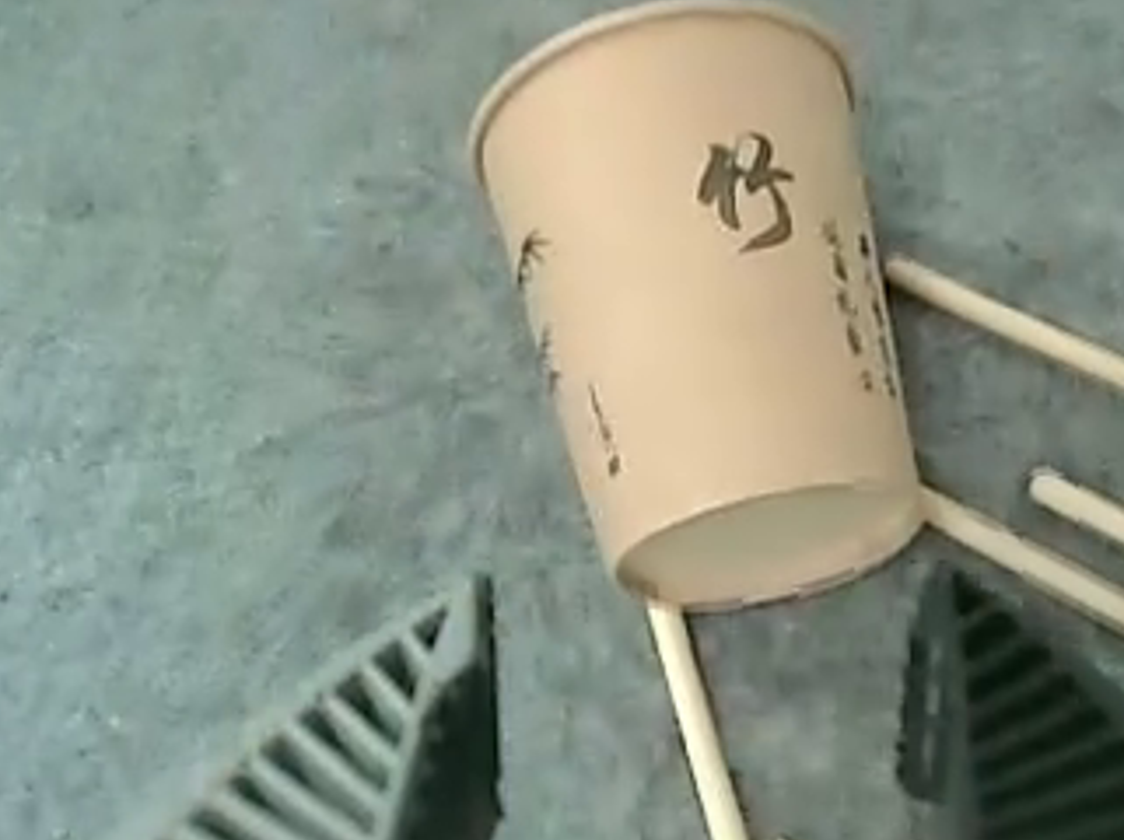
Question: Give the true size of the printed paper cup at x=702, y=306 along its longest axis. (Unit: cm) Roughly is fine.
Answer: It measures roughly 10 cm.

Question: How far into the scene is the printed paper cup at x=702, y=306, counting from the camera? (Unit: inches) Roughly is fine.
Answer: About 10 in.

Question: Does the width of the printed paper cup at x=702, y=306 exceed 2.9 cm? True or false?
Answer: True.

